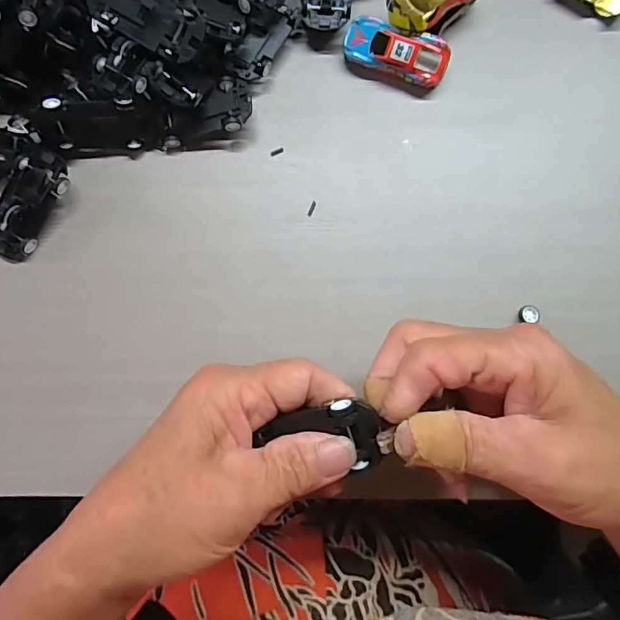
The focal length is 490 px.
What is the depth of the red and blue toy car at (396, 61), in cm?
29.5
